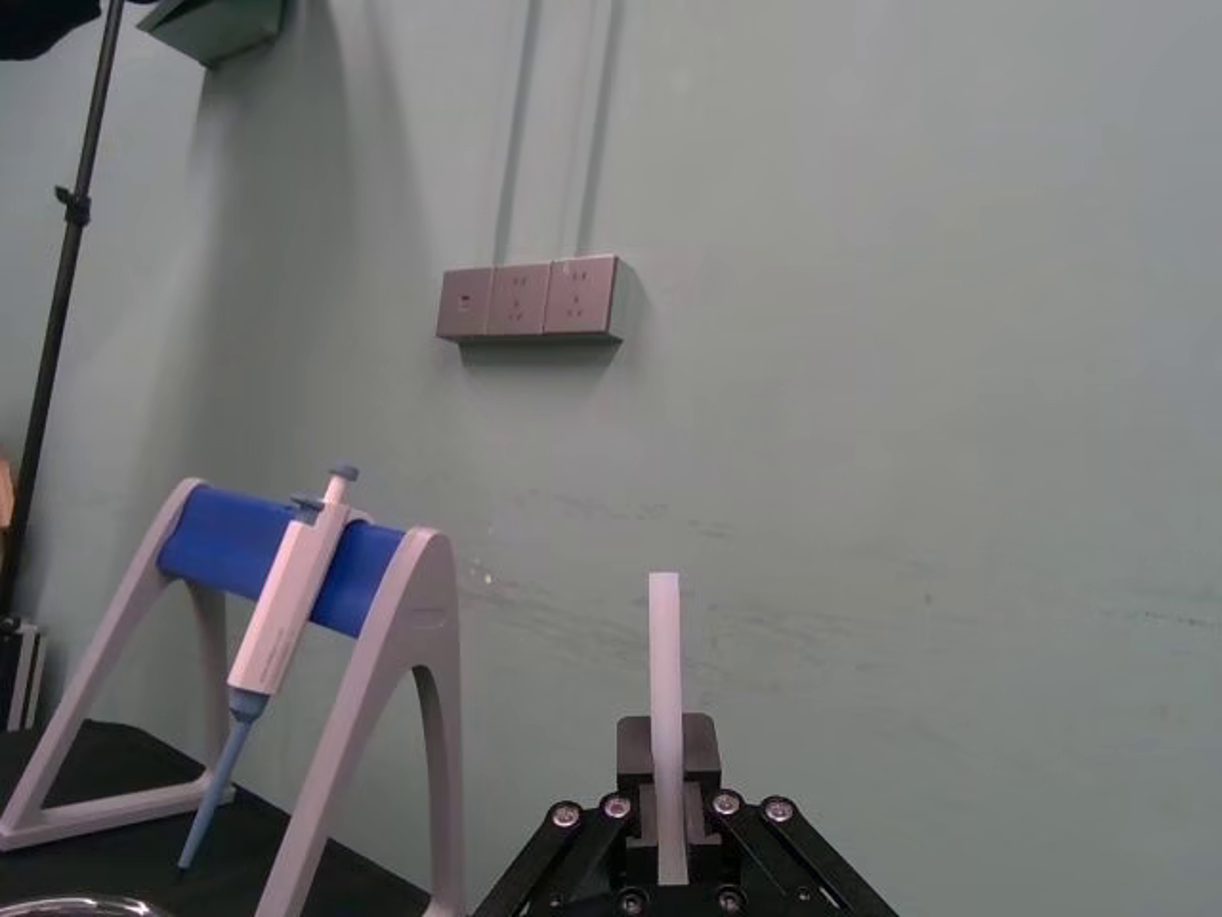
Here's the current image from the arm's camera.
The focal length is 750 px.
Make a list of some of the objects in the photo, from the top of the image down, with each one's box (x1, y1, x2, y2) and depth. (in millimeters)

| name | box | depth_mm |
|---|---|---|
| wall power socket | [437, 254, 626, 344] | 838 |
| white pipette | [178, 466, 359, 877] | 453 |
| blue and white pipette stand | [0, 474, 466, 917] | 430 |

